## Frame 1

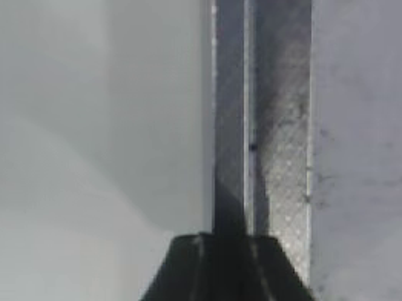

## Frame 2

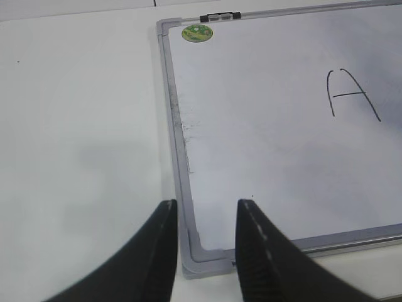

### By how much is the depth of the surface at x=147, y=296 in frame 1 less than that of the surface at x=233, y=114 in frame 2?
13.8 in

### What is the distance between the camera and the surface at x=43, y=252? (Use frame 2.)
Roughly 13.1 in

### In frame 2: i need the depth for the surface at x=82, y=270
Roughly 12.6 in

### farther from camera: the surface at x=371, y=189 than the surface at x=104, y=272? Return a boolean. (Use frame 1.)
False

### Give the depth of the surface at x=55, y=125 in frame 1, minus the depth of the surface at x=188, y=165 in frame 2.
-9.5 in

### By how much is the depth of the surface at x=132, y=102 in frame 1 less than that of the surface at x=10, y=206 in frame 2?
8.5 in

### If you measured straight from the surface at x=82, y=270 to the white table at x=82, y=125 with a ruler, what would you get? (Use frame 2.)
Roughly 8.1 in

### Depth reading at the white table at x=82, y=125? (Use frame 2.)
Roughly 17.5 in

